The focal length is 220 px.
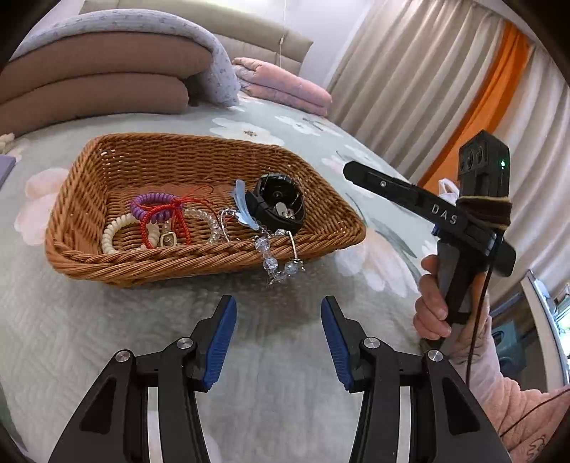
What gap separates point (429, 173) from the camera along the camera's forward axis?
1.327 meters

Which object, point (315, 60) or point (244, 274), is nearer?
point (244, 274)

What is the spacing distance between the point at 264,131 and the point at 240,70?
90.7 cm

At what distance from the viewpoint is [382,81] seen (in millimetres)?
1361

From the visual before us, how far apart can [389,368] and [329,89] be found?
2.468 meters

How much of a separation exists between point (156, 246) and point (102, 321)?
77 millimetres

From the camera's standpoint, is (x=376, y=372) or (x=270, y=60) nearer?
(x=376, y=372)

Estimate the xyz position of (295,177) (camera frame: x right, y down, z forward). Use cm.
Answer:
(2.1, -9.5, 30.3)

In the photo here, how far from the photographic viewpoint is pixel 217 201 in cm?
23.7

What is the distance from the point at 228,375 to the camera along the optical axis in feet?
0.443

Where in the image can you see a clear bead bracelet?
[276, 256]

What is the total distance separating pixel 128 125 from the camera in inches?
12.80

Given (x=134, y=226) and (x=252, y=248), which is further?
(x=134, y=226)

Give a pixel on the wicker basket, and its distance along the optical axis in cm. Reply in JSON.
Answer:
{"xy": [199, 258], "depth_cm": 12.1}

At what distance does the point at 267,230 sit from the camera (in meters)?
0.230

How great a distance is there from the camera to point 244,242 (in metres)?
0.142

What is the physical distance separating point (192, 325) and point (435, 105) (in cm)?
192.9

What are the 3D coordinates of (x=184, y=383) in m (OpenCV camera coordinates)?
(-0.032, 0.046, 0.057)

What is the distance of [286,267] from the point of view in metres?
0.160
